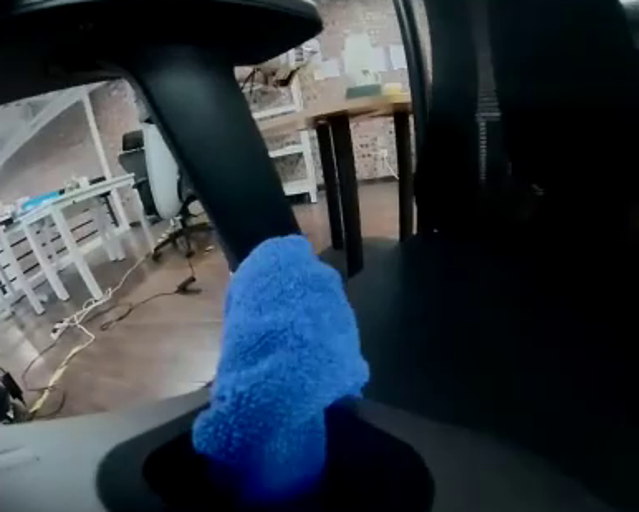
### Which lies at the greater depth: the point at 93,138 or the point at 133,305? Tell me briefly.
The point at 93,138 is deeper.

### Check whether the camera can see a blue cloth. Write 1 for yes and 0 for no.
1

